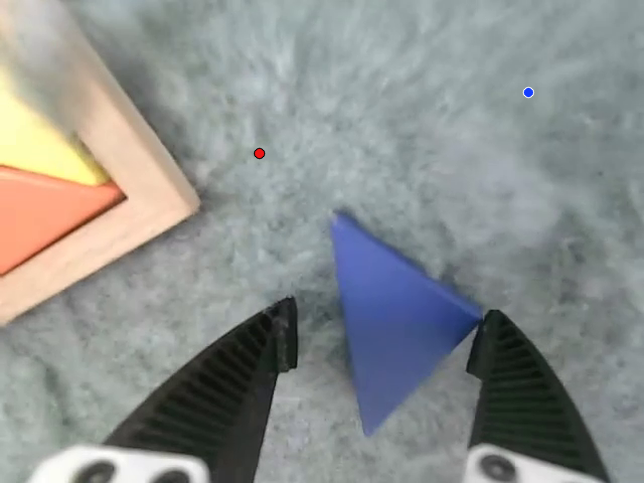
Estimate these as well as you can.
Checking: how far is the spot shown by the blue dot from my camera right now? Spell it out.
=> four inches
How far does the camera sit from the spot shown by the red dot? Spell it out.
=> four inches
